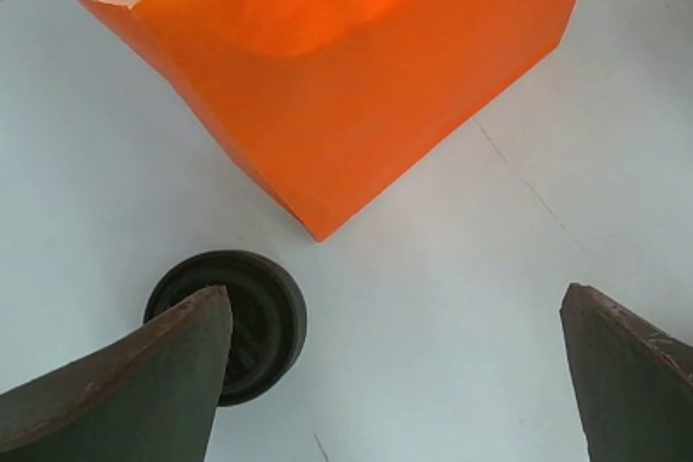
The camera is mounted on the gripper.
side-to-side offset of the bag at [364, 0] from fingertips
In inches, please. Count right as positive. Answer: -0.4
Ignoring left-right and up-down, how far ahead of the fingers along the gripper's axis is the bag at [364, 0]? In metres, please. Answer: 0.117
